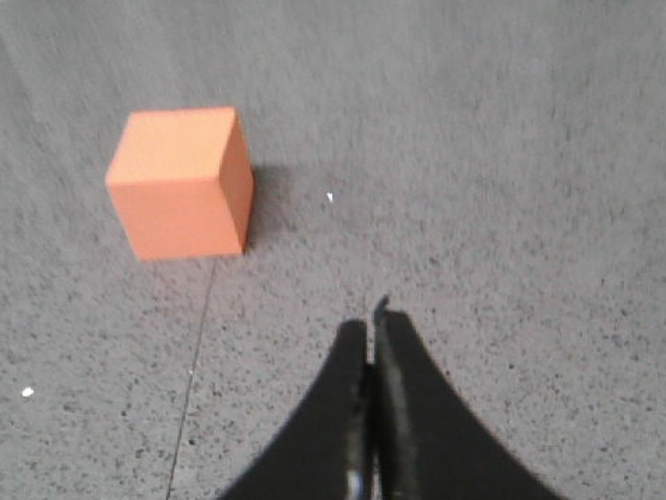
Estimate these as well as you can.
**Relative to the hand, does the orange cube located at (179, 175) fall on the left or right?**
left

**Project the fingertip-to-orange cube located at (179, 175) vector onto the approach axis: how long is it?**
23.7 cm

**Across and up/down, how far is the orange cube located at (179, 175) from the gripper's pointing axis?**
10.0 cm to the left, 5.2 cm down

